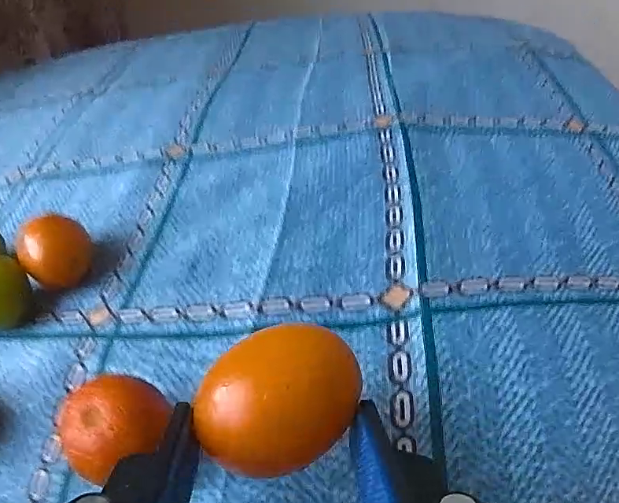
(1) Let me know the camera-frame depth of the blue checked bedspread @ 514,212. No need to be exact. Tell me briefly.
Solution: Estimated at 21 cm.
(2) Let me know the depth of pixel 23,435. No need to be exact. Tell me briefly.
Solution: Estimated at 15 cm.
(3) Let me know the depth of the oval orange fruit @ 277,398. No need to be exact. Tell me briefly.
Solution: Estimated at 11 cm.
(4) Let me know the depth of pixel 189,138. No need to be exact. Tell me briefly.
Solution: Estimated at 30 cm.
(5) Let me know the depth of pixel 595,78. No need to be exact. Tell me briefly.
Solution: Estimated at 32 cm.
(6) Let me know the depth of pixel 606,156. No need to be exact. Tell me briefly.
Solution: Estimated at 24 cm.
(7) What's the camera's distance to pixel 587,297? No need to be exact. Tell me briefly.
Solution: Looks like 17 cm.
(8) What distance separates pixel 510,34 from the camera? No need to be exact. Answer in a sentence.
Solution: Its depth is about 39 cm.
